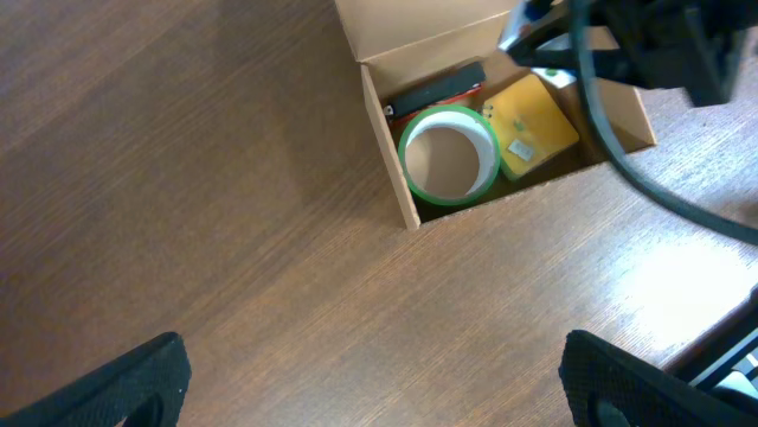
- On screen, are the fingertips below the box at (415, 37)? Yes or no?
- Yes.
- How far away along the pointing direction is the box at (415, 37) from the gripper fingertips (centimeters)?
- Around 25.4 centimeters to go.
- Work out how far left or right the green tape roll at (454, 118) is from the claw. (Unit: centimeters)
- 6.7 centimeters to the right to line up with the green tape roll at (454, 118).
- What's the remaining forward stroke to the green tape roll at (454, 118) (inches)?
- 11.2 inches ahead.
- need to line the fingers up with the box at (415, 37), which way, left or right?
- Right, judging by the image.
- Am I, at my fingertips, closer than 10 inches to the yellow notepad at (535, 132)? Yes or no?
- No
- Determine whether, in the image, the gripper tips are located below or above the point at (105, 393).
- In the image, the gripper tips are above the point at (105, 393).
